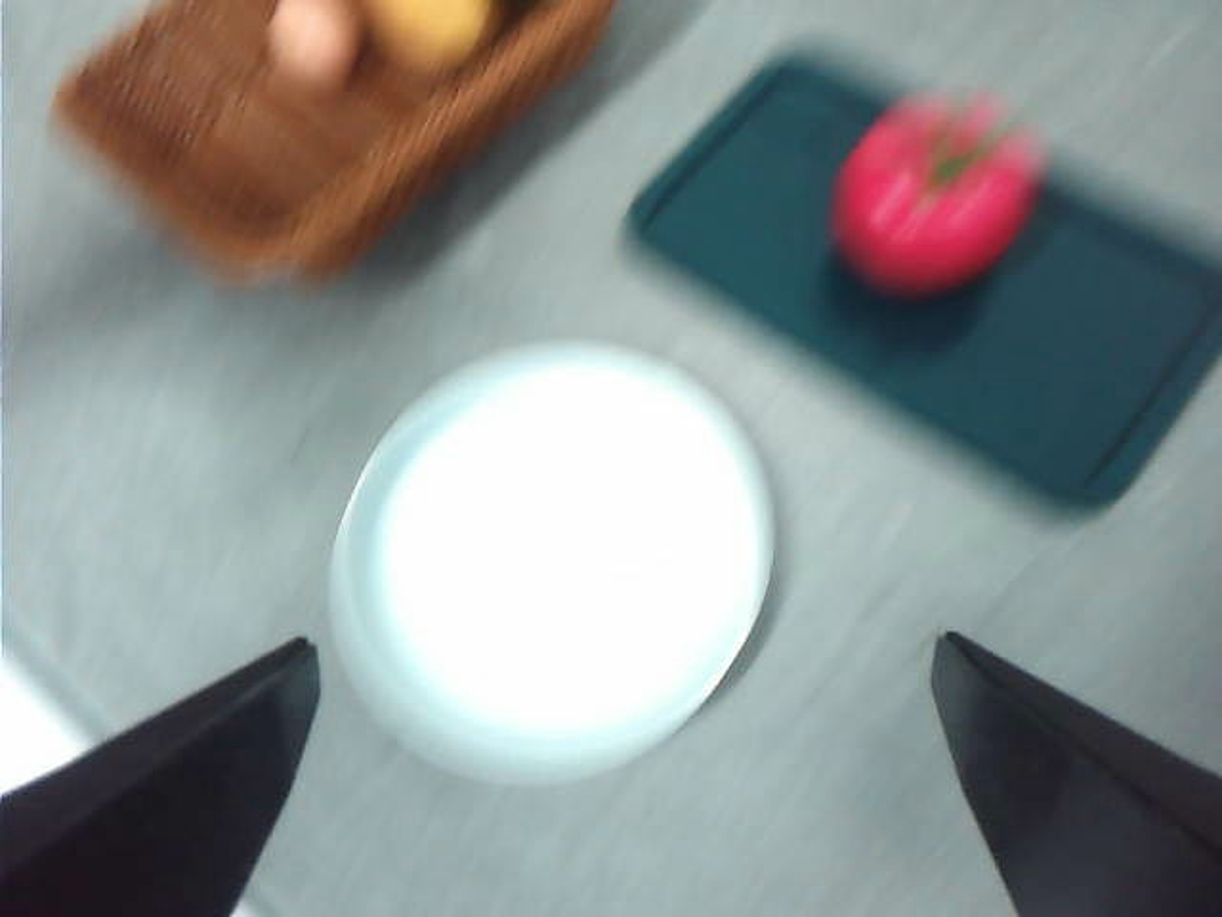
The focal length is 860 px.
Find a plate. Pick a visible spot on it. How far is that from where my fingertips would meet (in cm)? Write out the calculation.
Where the fingertips would meet: pixel (633, 662), depth ≈ 12.3 cm
Plate: pixel (556, 556), depth ≈ 38.1 cm
Forward = object depth - fingertip depth = 38.1 - 12.3 = 25.8 cm
Right of the fingertips ≈ -3.2 cm
Down from the fingertips ≈ 1.5 cm
Straight-line distance = sqrt(forward^2 + right^2 + down^2) = sqrt(25.8^2 + (-3.2)^2 + 1.5^2) = 26.0 cm
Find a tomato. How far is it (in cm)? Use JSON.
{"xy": [932, 190], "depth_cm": 36.2}
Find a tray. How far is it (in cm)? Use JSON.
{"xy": [1091, 323], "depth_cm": 39.4}
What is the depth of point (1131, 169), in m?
0.424
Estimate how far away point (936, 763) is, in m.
0.336
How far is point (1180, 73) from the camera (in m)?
0.442
